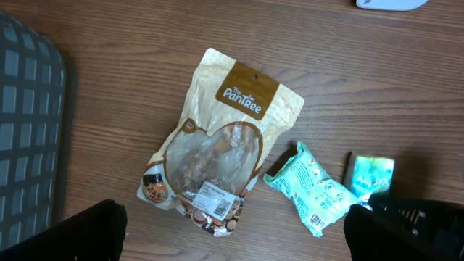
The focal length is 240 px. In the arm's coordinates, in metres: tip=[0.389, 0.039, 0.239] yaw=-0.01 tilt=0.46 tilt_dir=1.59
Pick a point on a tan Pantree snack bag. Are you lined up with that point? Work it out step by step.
Tan Pantree snack bag: pixel (242, 108)
Going straight down, the gripper lands at: (234, 156)
Error right in the picture ≈ 0.009 m
Error up in the picture ≈ 0.063 m
Picture right, in the arm's axes = (cos(yaw), sin(yaw)) = (cos(-0.01), sin(-0.01)) = (1.000, -0.010)
Picture up, in the arm's axes = (-sin(yaw), cos(yaw)) = (0.010, 1.000)
Move = error right * picture right + error up * picture up = 0.009 * (1.000, -0.010) + 0.063 * (0.010, 1.000) = (0.010, 0.063) m
Target = tip + move = (0.389, 0.039) + (0.010, 0.063) = (0.399, 0.102) m
Distance to move = sqrt(0.010^2 + 0.063^2) = 0.064 m
Lined up (within 0.02 m)? 0.064 >= 0.02, so no
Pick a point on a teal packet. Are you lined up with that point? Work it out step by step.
Teal packet: pixel (322, 199)
Going straight down, the gripper lands at: (234, 156)
Error right in the picture ≈ 0.118 m
Error up in the picture ≈ -0.056 m
Picture right, in the arm's axes = (cos(yaw), sin(yaw)) = (cos(-0.01), sin(-0.01)) = (1.000, -0.010)
Picture up, in the arm's axes = (-sin(yaw), cos(yaw)) = (0.010, 1.000)
Move = error right * picture right + error up * picture up = 0.118 * (1.000, -0.010) + (-0.056) * (0.010, 1.000) = (0.117, -0.057) m
Target = tip + move = (0.389, 0.039) + (0.117, -0.057) = (0.506, -0.018) m
Distance to move = sqrt(0.117^2 + (-0.057)^2) = 0.130 m
Lined up (within 0.02 m)? 0.130 >= 0.02, so no
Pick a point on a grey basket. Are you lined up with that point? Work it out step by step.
Grey basket: pixel (32, 68)
Going straight down, the gripper lands at: (234, 156)
Error right in the picture ≈ -0.216 m
Error up in the picture ≈ 0.099 m
Picture right, in the arm's axes = (cos(yaw), sin(yaw)) = (cos(-0.01), sin(-0.01)) = (1.000, -0.010)
Picture up, in the arm's axes = (-sin(yaw), cos(yaw)) = (0.010, 1.000)
Move = error right * picture right + error up * picture up = -0.216 * (1.000, -0.010) + 0.099 * (0.010, 1.000) = (-0.215, 0.101) m
Target = tip + move = (0.389, 0.039) + (-0.215, 0.101) = (0.174, 0.140) m
Distance to move = sqrt((-0.215)^2 + 0.101^2) = 0.238 m
Lined up (within 0.02 m)? 0.238 >= 0.02, so no
